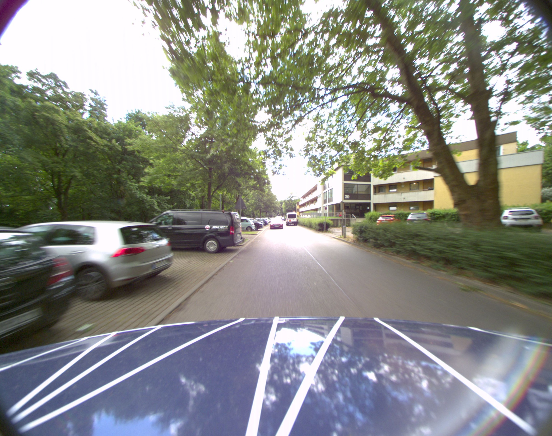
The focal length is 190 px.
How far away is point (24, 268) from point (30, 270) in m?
0.15

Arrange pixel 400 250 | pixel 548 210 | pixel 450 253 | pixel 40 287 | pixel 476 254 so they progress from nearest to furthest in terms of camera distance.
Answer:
pixel 40 287 → pixel 476 254 → pixel 450 253 → pixel 400 250 → pixel 548 210

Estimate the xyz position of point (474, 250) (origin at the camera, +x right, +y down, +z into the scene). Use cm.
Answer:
(401, 62, 395)

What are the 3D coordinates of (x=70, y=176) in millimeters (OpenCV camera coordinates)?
(-14297, -3049, 13434)

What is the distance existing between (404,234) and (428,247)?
1308 mm

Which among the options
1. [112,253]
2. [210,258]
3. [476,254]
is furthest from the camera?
[210,258]

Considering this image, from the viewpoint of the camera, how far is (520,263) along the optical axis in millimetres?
3143

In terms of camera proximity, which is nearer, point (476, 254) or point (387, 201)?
point (476, 254)

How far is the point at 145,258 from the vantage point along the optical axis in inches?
157

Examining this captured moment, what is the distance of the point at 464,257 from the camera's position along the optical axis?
4148mm

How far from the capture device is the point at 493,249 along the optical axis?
359 centimetres

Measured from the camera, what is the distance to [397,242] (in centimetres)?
659

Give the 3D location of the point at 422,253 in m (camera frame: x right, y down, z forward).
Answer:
(4.06, 0.92, 5.41)

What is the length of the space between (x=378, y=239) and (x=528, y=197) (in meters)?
22.2

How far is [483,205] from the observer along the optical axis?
18.6ft

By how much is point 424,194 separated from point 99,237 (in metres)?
30.7

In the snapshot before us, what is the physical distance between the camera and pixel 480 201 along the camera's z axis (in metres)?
5.78

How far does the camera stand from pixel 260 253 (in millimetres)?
9335

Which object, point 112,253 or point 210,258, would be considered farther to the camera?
point 210,258

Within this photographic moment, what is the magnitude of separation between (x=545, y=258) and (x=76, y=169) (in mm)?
22018

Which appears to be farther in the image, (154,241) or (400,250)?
(400,250)

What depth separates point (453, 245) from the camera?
166 inches

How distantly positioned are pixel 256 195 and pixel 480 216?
40123mm
